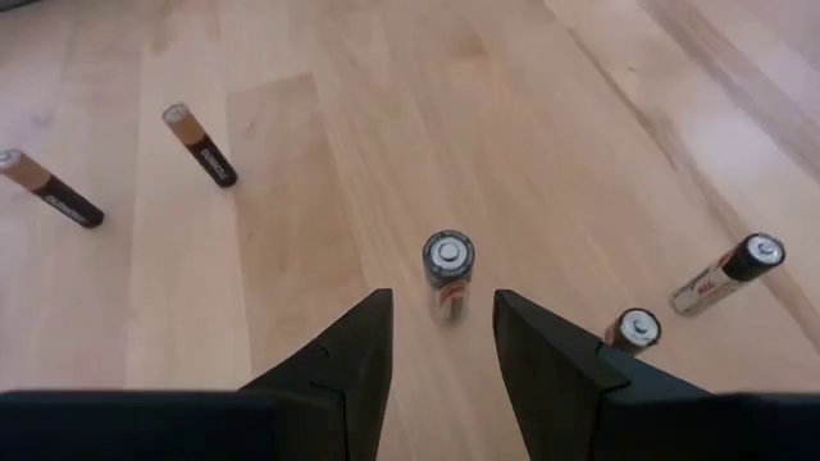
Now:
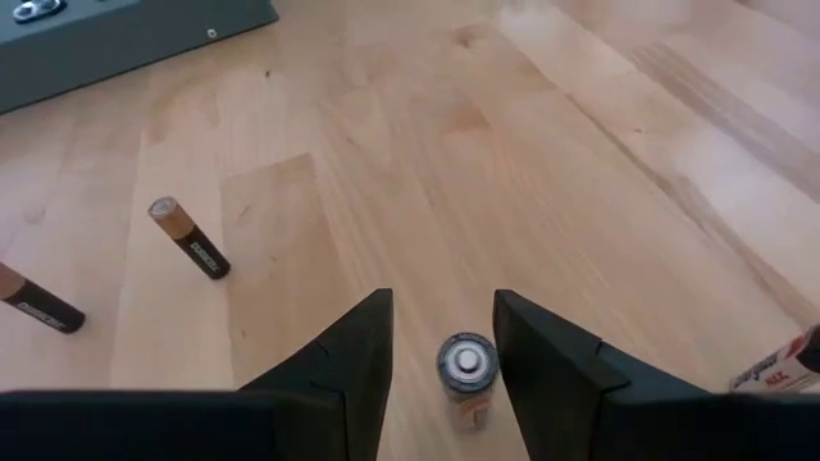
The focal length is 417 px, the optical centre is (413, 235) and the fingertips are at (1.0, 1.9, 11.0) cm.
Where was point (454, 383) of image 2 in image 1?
[435, 269]
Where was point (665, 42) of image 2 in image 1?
out of view
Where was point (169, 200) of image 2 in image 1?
[182, 107]
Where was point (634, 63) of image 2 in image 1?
[637, 0]
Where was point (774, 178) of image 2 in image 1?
[749, 125]
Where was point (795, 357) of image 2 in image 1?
[721, 268]
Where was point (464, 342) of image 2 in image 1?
[447, 238]
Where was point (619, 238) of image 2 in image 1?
[598, 170]
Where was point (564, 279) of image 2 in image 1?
[543, 204]
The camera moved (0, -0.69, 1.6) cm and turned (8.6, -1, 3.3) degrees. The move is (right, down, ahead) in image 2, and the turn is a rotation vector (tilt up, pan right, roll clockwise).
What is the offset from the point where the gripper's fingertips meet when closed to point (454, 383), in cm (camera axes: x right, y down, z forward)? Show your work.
In image 1: (435, 269)
Lens distortion: small
Without the rotation = (435, 269) rotated by (-8.6, 1, -3.3) degrees = (447, 332)
Disparity in y = 332 - 383 = -51 px
Pixels from centre = 332 - 235 = 97 px
Depth = (focal length * move down - pixels from centre * move ahead) / disparity = (417 * (-0.69) - 97 * 1.6) / (-51) = (-287.73 - 155.2) / (-51) = -442.93 / (-51) = 8.7 cm
Right of the camera = (x - centre x) * depth / focal length = (454 - 413) * 8.7 / 417 = 0.9 cm
Down from the camera = (y - centre y) * depth / focal length = (383 - 235) * 8.7 / 417 = 3.1 cm
From the fingertips = (right, down, depth) - fingertips = (0.9, 3.1, 8.7) - (1.0, 1.9, 11.0) = (-0.1, 1.2, -2.3) cm
Is that point where the fingertips would close? maybe
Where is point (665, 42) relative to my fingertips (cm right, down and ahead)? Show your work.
In image 1: out of view, so can't triangulate
Depth by eye: about 24.0 cm
Right of the camera: about 14.7 cm
Down from the camera: about -11.2 cm
From the fingertips = (right, down, depth) - fingertips = (14.7, -11.2, 24.0) - (1.0, 1.9, 11.0) = (13.7, -13.1, 13.0) cm
Is that point where the fingertips would close? no
